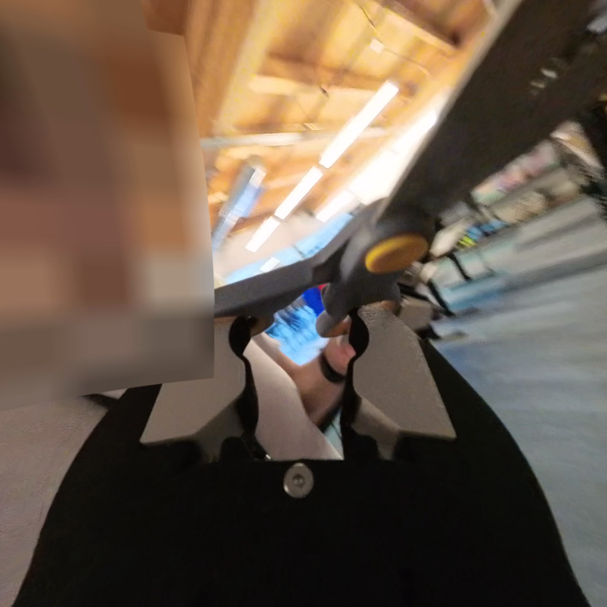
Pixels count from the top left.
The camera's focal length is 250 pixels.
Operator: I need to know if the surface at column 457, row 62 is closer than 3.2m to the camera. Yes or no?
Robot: no
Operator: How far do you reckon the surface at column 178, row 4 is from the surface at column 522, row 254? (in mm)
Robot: ~4370mm
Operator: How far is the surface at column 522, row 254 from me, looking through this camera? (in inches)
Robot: The camera is 132in from the surface at column 522, row 254.
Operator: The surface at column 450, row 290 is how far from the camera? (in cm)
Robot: Estimated at 374cm.
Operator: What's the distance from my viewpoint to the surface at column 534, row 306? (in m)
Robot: 2.23m, roughly.
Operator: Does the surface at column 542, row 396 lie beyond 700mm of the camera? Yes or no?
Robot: yes
